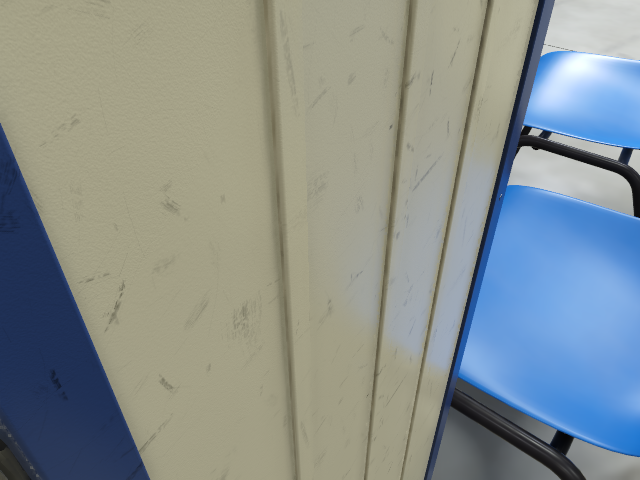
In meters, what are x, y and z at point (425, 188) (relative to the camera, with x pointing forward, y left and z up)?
(0.262, -0.049, 0.024)

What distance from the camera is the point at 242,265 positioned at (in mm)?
160

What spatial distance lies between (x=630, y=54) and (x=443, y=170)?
2739 millimetres

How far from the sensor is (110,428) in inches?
5.29

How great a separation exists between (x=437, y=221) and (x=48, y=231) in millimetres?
225

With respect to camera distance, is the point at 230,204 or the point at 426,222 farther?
the point at 426,222

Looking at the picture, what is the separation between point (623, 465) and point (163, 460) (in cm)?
115.6

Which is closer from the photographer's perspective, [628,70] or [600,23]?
[628,70]

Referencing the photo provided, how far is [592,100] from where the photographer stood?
4.131ft

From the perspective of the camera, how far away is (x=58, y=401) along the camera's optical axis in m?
0.117

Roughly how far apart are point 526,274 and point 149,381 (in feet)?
2.539

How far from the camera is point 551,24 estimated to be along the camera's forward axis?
2813 millimetres

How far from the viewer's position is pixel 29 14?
0.085 m

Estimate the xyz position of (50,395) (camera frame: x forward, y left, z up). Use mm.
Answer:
(114, 55, -32)

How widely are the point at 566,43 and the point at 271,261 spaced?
2871 millimetres

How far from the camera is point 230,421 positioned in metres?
0.191

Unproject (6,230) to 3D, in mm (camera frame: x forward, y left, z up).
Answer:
(92, 51, 2)

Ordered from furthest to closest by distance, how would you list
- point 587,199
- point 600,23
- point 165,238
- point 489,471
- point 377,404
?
point 600,23 → point 587,199 → point 489,471 → point 377,404 → point 165,238

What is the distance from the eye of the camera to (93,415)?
12.8 centimetres

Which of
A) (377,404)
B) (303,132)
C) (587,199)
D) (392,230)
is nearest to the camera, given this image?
(303,132)

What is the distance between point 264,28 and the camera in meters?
0.129

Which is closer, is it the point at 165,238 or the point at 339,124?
the point at 165,238

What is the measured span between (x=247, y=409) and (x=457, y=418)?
1.042 meters
